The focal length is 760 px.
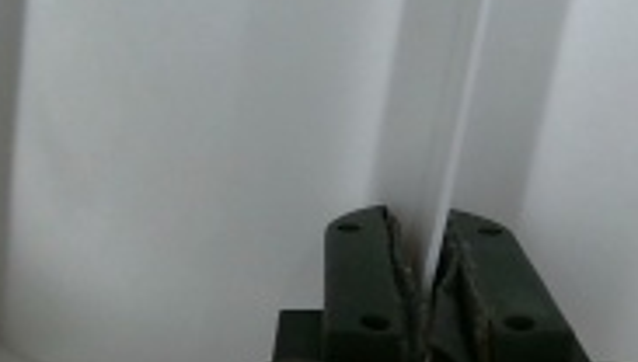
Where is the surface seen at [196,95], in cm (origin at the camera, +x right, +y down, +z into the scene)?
(-1.6, -1.1, 9.9)

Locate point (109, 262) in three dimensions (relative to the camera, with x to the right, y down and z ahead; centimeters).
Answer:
(-2.8, 1.1, 10.3)

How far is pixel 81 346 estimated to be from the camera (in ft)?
0.339

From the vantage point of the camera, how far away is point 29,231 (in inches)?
4.10

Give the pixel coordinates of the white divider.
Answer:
[479, 29]

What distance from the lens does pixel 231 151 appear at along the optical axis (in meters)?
0.100

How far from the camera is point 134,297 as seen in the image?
0.338 ft

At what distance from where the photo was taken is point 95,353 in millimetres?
103

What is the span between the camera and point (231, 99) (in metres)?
0.099

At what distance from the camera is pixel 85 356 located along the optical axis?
0.339 feet

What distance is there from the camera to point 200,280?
0.335 ft
